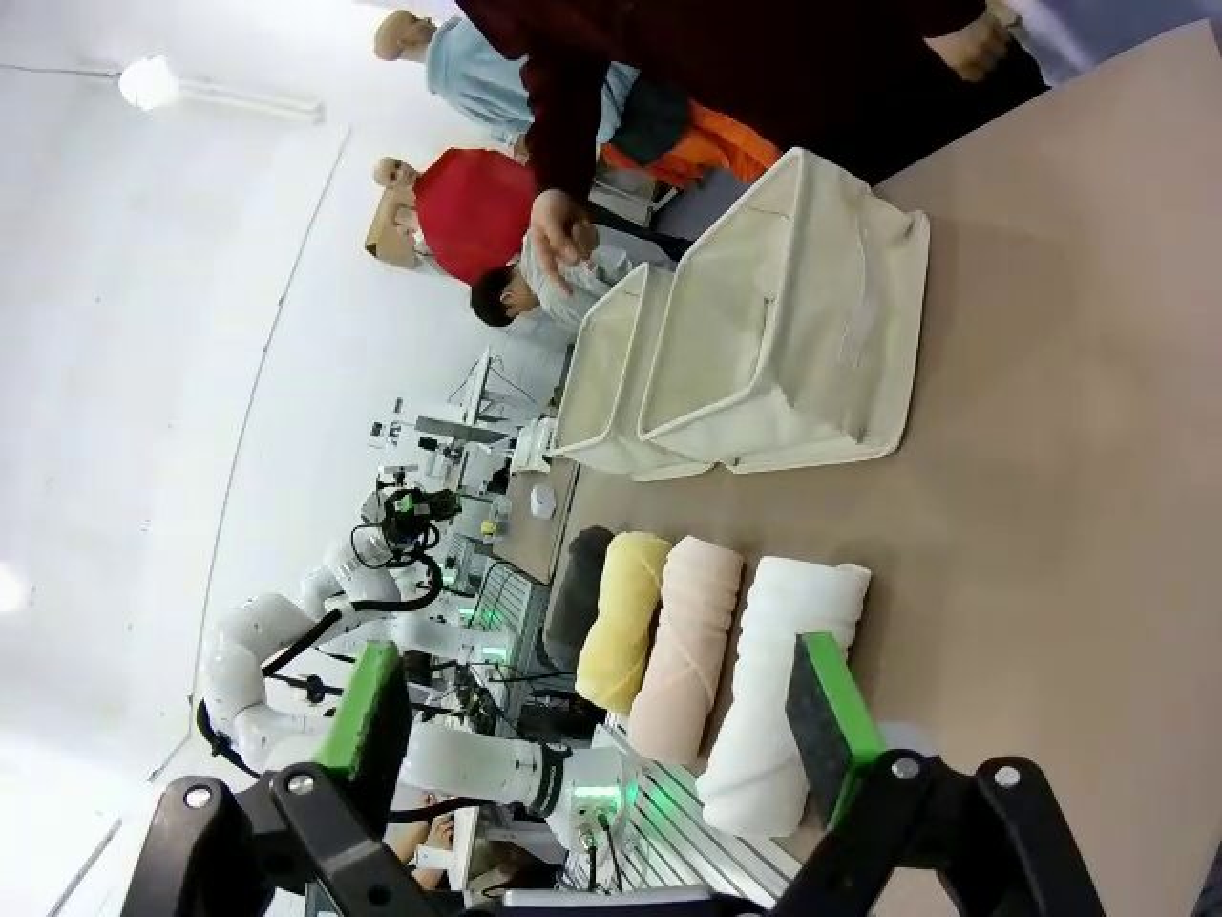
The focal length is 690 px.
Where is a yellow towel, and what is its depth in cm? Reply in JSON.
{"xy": [613, 660], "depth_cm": 79.6}
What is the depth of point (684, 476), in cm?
87.0
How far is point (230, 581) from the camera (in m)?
4.560
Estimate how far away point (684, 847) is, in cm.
87.6
